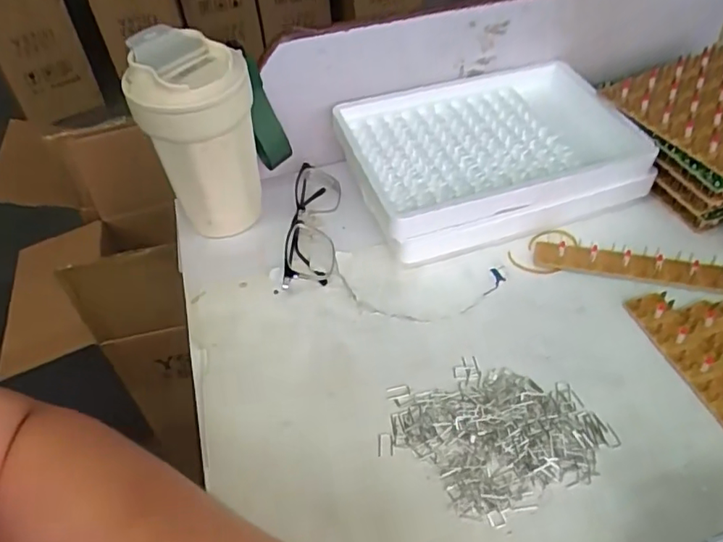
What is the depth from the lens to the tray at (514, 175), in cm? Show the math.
Edges: (370, 211), (648, 135)
Actual span parallel to the image plane ~ 25.8 cm
Apparent span = sqrt((648 - 370)**2 + (211 - 135)**2) = 288 px
Focal length ~ 560 px
Distance from the camera = focal length * actual span / apparent span = 560 * 25.8 / 288 = 50.2 cm
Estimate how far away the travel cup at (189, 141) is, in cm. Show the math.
Edges: (182, 29), (202, 235)
Actual span parallel to the image plane ~ 16.5 cm
Apparent span = sqrt((202 - 182)**2 + (235 - 29)**2) = 207 px
Distance from the camera = focal length * actual span / apparent span = 560 * 16.5 / 207 = 44.6 cm
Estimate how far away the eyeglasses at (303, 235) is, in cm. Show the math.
Edges: (315, 167), (307, 279)
Actual span parallel to the image plane ~ 9.6 cm
Apparent span = sqrt((315 - 307)**2 + (279 - 167)**2) = 112 px
Distance from the camera = focal length * actual span / apparent span = 560 * 9.6 / 112 = 48.0 cm
